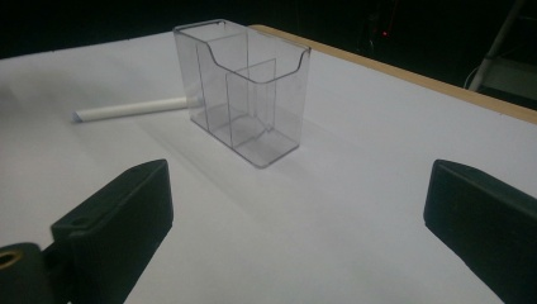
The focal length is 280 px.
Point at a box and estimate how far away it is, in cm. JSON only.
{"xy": [243, 82], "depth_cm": 21.6}
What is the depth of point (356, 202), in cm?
23.3
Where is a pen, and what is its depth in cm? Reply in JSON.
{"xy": [131, 109], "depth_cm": 32.6}
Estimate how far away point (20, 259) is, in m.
0.049
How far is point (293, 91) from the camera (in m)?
0.238
